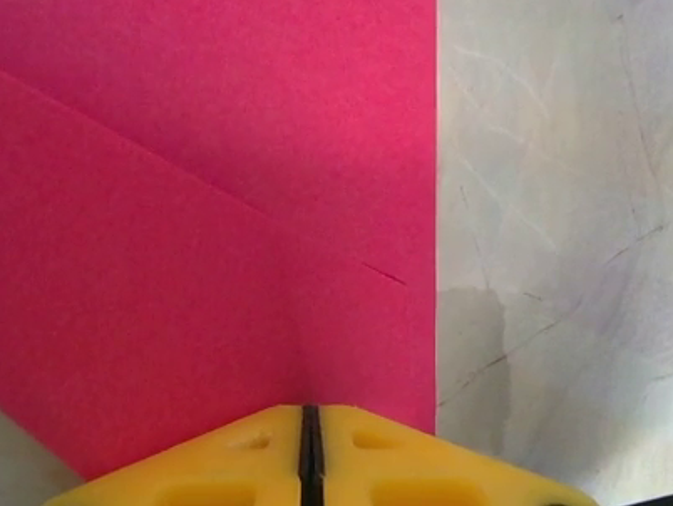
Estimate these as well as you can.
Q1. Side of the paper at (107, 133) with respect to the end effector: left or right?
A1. Left.

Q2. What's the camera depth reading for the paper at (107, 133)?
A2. ~6.8 cm.

